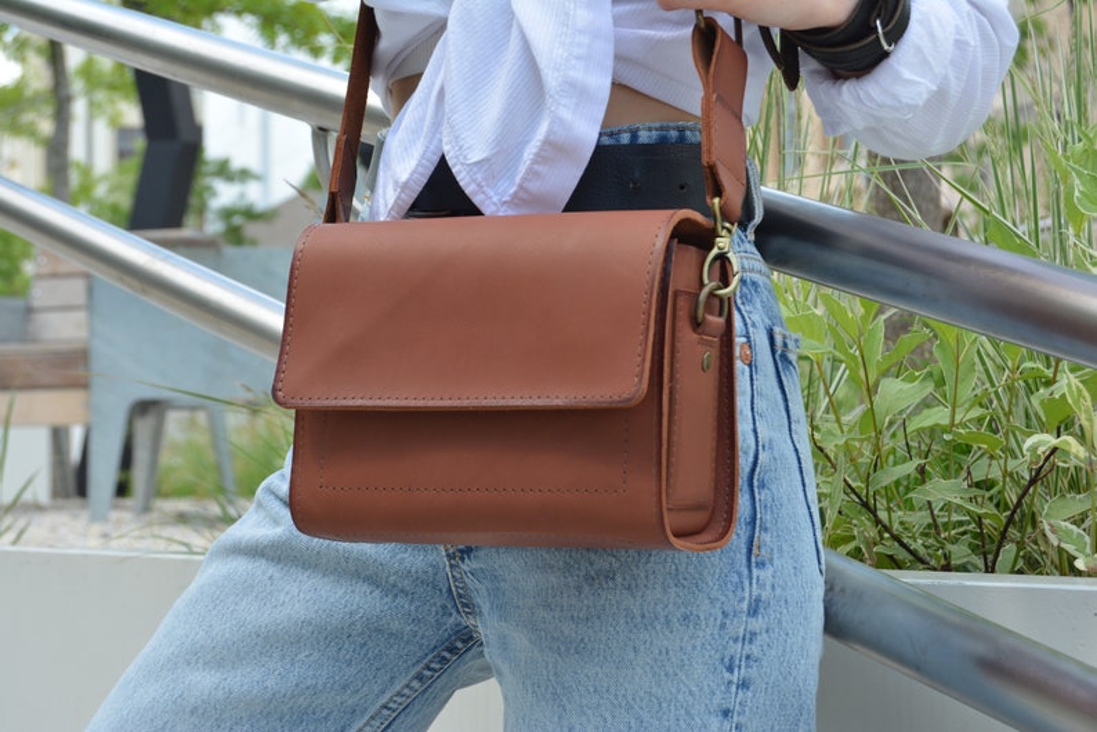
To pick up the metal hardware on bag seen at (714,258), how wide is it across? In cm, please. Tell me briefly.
2 cm wide.

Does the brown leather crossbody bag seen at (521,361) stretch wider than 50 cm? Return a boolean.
false

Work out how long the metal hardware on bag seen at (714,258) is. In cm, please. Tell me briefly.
I'd put the metal hardware on bag seen at (714,258) at 7 cm.

